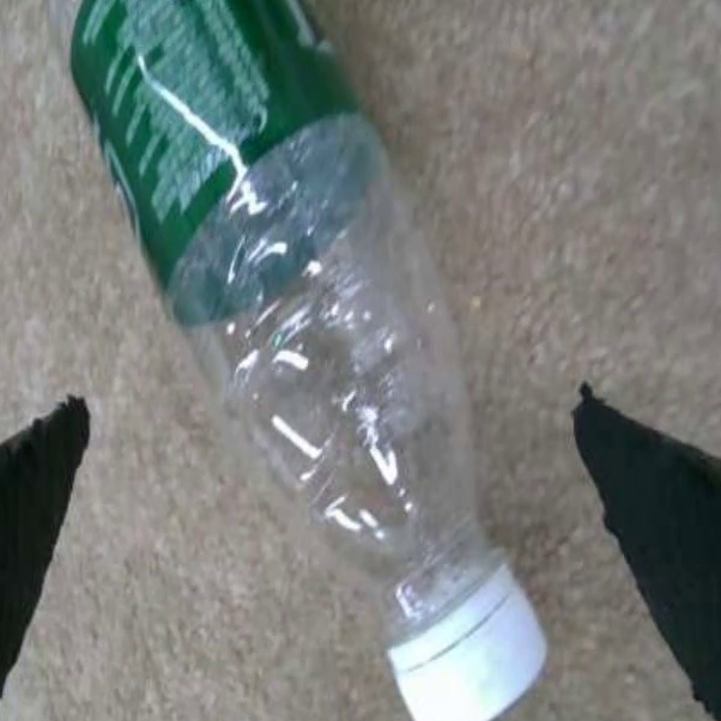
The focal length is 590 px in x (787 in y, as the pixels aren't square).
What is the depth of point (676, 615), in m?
0.09
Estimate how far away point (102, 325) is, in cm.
22.3
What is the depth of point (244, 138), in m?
0.12
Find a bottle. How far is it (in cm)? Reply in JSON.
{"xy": [280, 289], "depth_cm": 12.5}
